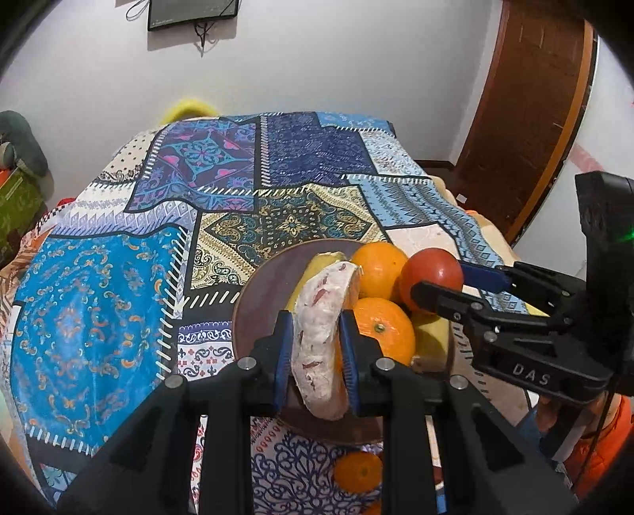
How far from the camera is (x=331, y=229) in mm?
308

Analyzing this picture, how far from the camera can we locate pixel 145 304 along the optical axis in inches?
7.23

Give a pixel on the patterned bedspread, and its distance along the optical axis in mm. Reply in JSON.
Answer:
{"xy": [119, 277], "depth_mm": 187}

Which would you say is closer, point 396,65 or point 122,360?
point 122,360

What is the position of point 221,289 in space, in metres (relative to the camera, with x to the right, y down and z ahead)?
(-0.089, 0.031, 0.211)

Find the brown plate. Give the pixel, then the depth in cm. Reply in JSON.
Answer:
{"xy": [258, 301], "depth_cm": 19.9}

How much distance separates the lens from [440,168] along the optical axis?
6.412 feet

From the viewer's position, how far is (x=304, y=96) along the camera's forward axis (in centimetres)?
109.7

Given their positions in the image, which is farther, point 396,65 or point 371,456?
point 396,65

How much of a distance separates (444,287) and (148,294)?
24.5cm

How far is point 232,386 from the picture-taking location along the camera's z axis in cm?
6.8

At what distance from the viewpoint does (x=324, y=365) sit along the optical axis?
125mm

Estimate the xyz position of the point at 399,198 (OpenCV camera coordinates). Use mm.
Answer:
(135, -95, 384)

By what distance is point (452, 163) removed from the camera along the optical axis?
194.0cm

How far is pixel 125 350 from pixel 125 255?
0.353ft

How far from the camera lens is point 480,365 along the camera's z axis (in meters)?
0.082

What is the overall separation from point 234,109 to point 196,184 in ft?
3.164

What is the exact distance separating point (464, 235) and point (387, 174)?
18.3cm
